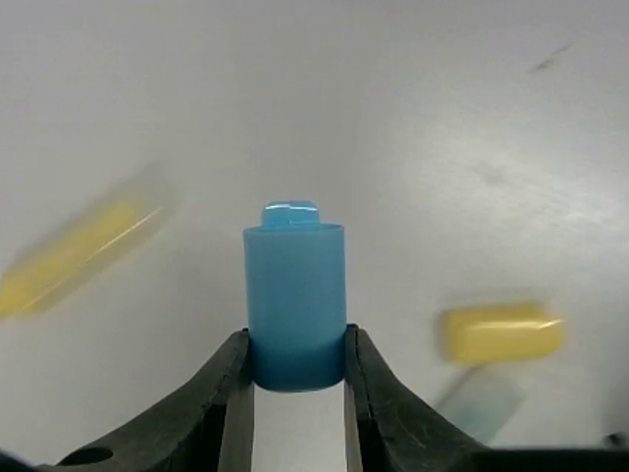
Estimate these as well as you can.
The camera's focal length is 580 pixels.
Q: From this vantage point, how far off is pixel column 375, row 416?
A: 8.7 centimeters
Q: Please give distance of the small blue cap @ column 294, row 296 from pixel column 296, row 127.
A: 13.3 centimeters
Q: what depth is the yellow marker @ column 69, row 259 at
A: 24.6 centimeters
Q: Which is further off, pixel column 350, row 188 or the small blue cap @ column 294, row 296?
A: pixel column 350, row 188
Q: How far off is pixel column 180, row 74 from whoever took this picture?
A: 25.3 centimeters
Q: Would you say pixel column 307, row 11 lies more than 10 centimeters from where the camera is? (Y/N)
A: Y
